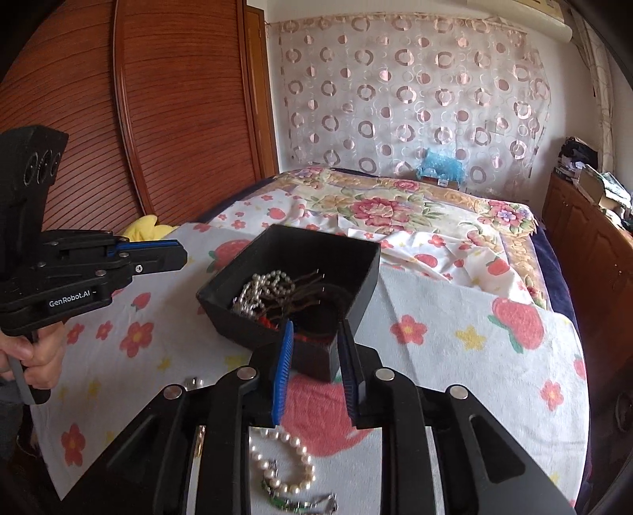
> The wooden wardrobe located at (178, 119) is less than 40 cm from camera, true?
no
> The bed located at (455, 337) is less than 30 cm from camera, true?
yes
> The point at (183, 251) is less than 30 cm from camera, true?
yes
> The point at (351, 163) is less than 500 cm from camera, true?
yes
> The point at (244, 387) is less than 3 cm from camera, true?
no
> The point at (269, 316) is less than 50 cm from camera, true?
yes
